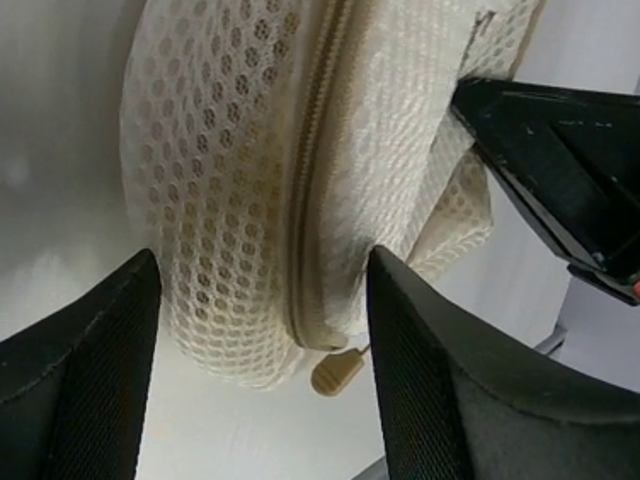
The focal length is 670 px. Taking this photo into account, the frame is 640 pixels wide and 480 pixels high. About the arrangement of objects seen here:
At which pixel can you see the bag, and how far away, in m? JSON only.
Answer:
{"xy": [240, 108], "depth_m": 0.116}

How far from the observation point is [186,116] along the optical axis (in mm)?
123

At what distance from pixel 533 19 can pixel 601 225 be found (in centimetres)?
7.7

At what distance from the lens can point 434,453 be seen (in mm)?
90

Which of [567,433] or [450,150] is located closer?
[567,433]

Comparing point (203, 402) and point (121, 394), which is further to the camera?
point (203, 402)

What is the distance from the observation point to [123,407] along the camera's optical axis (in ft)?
0.36

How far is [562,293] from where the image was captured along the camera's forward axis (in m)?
0.69

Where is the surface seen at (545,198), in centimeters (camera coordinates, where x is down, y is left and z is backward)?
(-1.5, -8.0, -24.3)

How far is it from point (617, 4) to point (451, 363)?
1.592ft

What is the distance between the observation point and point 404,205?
0.15 metres

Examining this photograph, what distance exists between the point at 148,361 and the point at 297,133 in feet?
0.18

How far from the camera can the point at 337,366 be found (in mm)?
201

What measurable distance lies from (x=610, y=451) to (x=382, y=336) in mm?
79

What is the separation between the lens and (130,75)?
13.3 cm

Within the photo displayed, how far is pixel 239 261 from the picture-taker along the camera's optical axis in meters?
0.13

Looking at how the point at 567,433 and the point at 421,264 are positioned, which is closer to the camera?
the point at 567,433

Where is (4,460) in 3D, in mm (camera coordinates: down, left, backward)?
(21, 30, -62)
